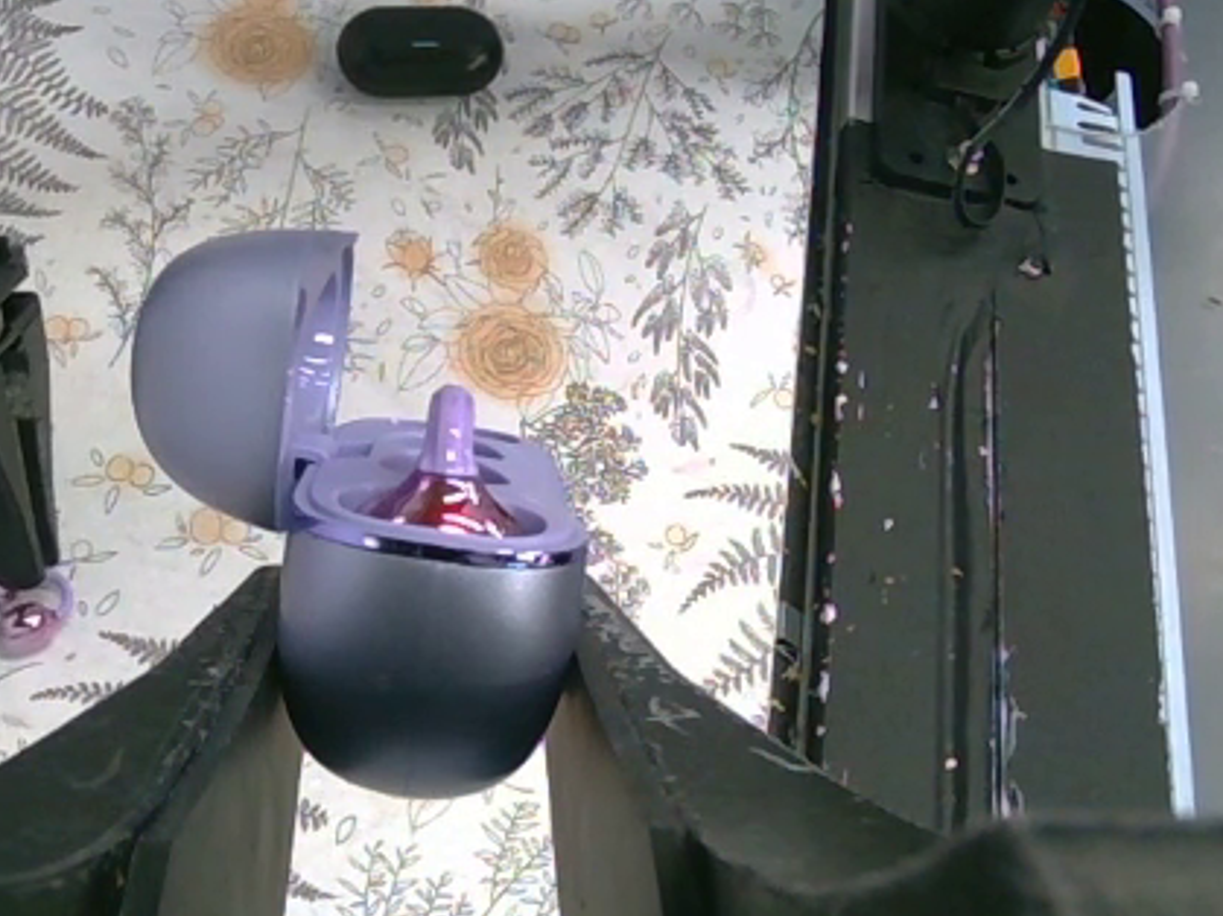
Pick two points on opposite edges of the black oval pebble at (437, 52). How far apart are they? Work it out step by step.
Real size ~ 6.4 cm
Edge pixels: (340, 52), (500, 52)
Size in pixels = 500 - 340 = 160 px
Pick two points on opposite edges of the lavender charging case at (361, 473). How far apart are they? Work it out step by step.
Real size ~ 5.3 cm
Edge pixels: (237, 236), (515, 769)
Size in pixels = sqrt((515 - 237)**2 + (769 - 236)**2) = 601 px
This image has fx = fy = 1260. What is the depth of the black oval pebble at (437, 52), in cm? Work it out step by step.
Depth = focal length * real size / size in pixels = 1260 * 6.4 / 160 = 50.4 cm
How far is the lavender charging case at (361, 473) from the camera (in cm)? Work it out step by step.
Depth = focal length * real size / size in pixels = 1260 * 5.3 / 601 = 11.1 cm
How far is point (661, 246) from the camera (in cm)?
49.4
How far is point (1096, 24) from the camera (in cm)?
57.7
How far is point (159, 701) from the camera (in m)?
0.099
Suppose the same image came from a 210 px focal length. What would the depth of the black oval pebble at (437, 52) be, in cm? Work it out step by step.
Depth = focal length * real size / size in pixels = 210 * 6.4 / 160 = 8.4 cm
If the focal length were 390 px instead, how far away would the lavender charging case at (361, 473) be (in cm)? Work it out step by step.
Depth = focal length * real size / size in pixels = 390 * 5.3 / 601 = 3.4 cm
